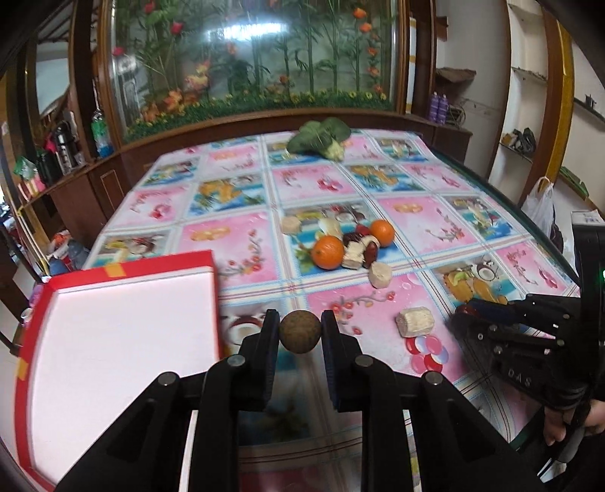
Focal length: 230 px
Let me know the depth of the point at <271, 131>. I need it in millimetres.
Answer: Roughly 1147 mm
Please give distance of the point at <457, 108> from the leafy green vegetable at <321, 138>. I need it in millimetres.
Answer: Roughly 1528 mm
Judging by depth only, is the leafy green vegetable at <321, 138> nearer to the viewer than the small round brown fruit at <300, 332>? Answer yes or no.
Answer: No
Distance of the point at <308, 373> from the lens? I need it in millimetres.
Answer: Roughly 160 mm
